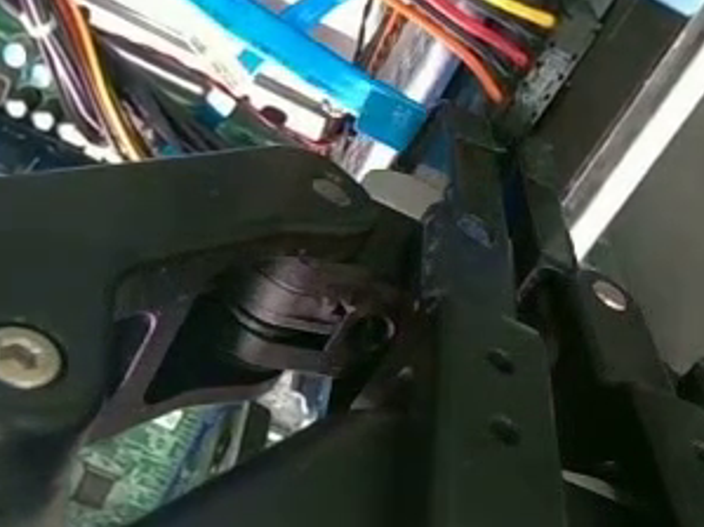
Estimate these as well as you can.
> Quick one: depth of point (12, 212)? Reply in plain English.
Close to 0.084 metres.
> How do point (413, 356) and point (568, 1) compare, which is closer to the camera? Reply in plain English.
That's point (413, 356).
> Point (632, 339): more than 0.2 metres from the lens or not? (Y/N)
N
> What is the distance between the camera and point (71, 12)? Reply in plain English.
Depth: 0.246 metres.
> More than 0.06 metres between the camera and point (559, 238)? (Y/N)
Y
